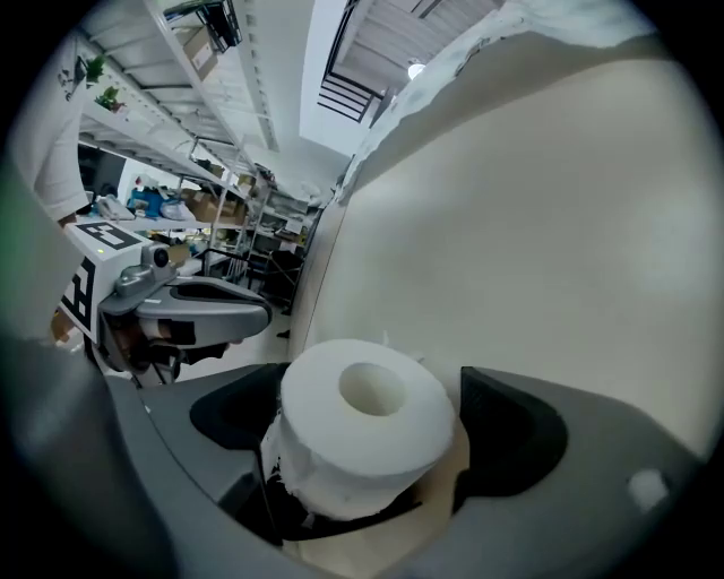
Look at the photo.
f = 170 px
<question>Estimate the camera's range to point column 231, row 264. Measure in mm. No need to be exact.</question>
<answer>Somewhere near 2042 millimeters.</answer>
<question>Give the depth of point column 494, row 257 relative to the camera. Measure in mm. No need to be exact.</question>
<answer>90 millimeters from the camera.</answer>
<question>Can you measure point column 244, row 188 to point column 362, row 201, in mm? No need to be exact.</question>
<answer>Around 2544 millimeters, point to point.</answer>
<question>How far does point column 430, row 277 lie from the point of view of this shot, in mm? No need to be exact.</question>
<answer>About 140 millimeters.</answer>
